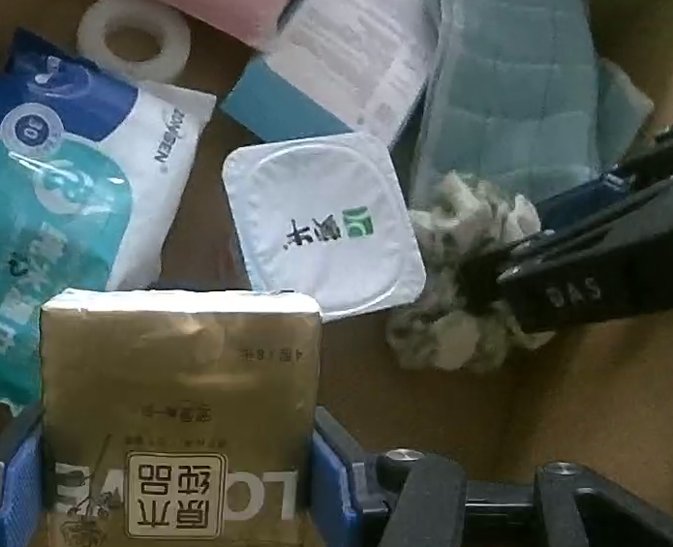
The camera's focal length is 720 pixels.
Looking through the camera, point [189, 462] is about 12.0 cm away.
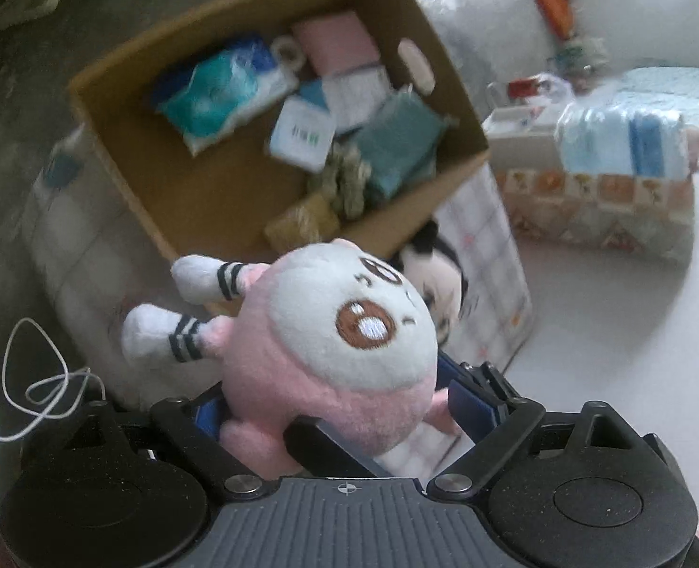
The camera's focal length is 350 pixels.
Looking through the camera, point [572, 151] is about 84.7 cm away.
